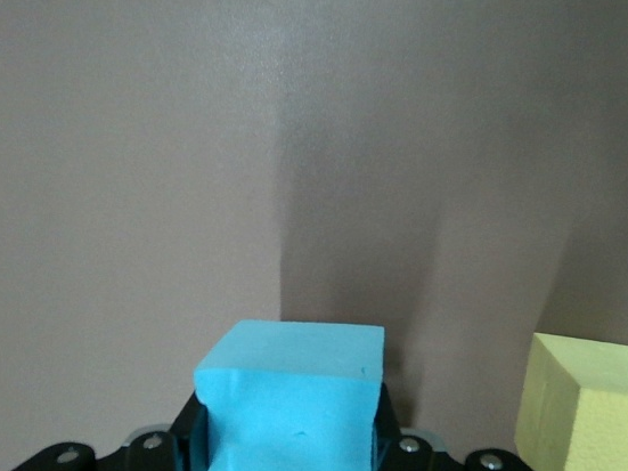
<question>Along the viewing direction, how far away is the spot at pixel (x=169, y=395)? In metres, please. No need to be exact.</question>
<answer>About 0.24 metres</answer>
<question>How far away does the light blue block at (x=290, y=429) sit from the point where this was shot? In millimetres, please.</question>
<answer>About 130 millimetres</answer>
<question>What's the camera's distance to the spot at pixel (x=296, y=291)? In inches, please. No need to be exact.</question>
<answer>About 9 inches</answer>
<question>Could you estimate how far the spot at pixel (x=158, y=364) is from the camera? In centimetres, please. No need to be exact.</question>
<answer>About 24 centimetres</answer>
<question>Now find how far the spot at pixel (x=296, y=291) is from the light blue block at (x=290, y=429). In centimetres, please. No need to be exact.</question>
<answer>About 10 centimetres</answer>
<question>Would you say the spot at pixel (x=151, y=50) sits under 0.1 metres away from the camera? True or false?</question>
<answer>False</answer>
